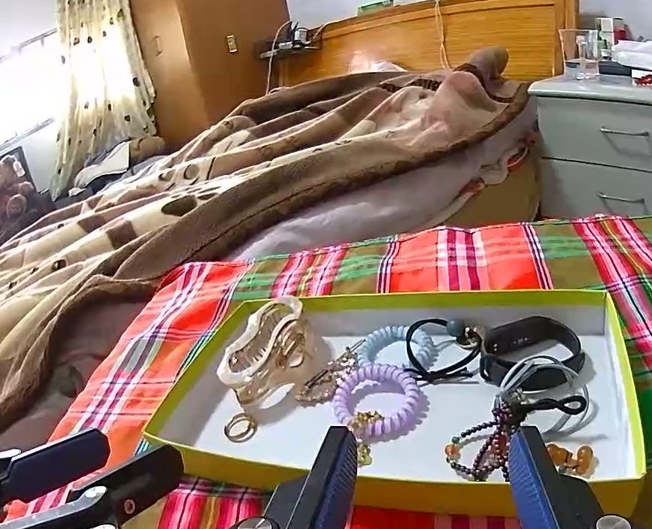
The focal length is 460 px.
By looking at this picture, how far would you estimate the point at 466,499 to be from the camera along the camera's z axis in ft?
0.57

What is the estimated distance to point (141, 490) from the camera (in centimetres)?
13.6

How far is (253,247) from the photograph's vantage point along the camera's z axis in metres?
0.66

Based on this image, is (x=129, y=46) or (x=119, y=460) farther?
(x=129, y=46)

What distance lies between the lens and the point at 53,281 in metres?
0.81

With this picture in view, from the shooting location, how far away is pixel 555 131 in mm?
849

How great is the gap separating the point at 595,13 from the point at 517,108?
58.7cm

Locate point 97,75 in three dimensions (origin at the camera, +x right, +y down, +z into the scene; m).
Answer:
(-1.351, -1.090, 2.266)

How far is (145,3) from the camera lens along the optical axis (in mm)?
2075

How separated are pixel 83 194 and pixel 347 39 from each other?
4.692ft

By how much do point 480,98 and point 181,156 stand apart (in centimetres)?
94.3

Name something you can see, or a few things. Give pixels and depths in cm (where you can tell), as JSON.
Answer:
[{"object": "black band", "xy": [529, 341]}, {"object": "purple coil tie", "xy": [377, 394]}, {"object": "dark bead bracelet", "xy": [480, 443]}, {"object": "gold ring", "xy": [238, 427]}, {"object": "shallow yellow-rimmed tray", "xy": [477, 492], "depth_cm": 16.8}]

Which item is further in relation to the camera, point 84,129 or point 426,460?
point 84,129

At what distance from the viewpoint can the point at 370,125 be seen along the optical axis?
1.15 meters

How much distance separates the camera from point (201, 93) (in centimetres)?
198.4

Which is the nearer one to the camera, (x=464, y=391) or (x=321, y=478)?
(x=321, y=478)

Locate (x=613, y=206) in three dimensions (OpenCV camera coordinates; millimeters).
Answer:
(578, -137, 816)

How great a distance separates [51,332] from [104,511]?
511mm
